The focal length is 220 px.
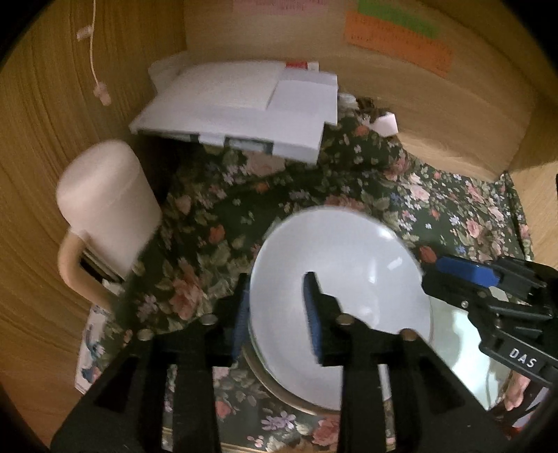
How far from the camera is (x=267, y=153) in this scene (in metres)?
0.180

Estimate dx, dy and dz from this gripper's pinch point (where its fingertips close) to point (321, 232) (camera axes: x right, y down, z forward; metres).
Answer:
(0.033, -0.029, 0.033)

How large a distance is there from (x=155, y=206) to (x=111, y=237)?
0.053m

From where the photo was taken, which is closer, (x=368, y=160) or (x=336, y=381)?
(x=336, y=381)

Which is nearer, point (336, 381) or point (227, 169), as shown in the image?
point (336, 381)

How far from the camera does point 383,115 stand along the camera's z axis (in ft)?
0.884

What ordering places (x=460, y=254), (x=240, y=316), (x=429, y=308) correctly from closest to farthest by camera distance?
(x=240, y=316), (x=429, y=308), (x=460, y=254)

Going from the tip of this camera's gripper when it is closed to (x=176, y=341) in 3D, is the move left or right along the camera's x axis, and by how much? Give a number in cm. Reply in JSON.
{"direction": "left", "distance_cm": 3.8}

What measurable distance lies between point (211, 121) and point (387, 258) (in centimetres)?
19.8

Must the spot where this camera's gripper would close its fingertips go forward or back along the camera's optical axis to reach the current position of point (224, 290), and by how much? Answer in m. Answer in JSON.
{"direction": "forward", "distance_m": 0.064}

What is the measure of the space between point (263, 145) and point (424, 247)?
24.1cm

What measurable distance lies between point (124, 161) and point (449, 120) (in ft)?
1.685

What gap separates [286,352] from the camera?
0.114 metres

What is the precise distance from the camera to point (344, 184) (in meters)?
0.306

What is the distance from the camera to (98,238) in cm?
11.7

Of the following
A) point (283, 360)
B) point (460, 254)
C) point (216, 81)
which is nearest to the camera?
point (283, 360)

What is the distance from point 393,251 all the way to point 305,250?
79mm

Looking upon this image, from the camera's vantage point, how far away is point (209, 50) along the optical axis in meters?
0.254

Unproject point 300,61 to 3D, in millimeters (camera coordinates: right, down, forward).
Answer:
(33, -265, 270)

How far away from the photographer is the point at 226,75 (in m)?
0.206

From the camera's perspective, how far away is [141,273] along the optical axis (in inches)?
5.81

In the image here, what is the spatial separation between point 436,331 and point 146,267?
0.961ft

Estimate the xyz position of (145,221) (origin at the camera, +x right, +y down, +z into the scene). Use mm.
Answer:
(-110, -2, 151)

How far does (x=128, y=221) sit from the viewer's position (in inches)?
5.20

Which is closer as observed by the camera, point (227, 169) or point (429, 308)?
point (429, 308)

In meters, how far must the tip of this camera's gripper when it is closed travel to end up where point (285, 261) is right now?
0.020

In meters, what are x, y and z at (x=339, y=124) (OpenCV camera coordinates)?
(0.072, -0.122, 0.232)
